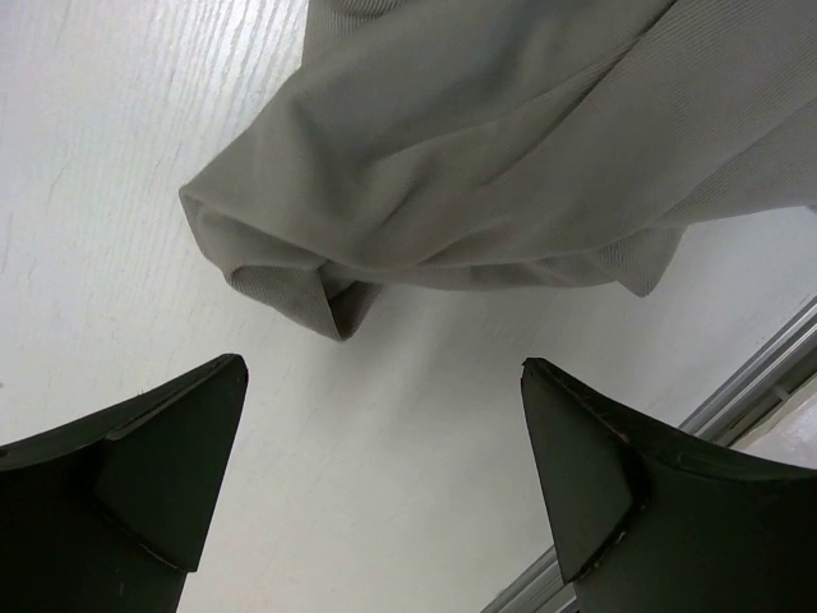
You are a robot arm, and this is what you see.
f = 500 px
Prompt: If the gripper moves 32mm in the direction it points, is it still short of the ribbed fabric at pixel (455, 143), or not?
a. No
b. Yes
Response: b

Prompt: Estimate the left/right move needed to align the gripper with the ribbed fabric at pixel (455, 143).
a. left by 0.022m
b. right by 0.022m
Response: b

